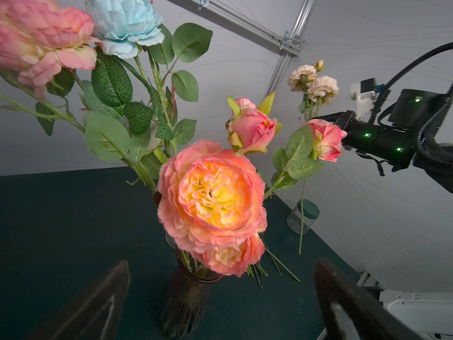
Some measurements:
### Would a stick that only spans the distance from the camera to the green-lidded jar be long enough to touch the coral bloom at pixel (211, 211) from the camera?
yes

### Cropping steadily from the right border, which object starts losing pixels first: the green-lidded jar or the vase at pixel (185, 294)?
the green-lidded jar

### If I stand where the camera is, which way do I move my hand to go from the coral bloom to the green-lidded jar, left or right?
right

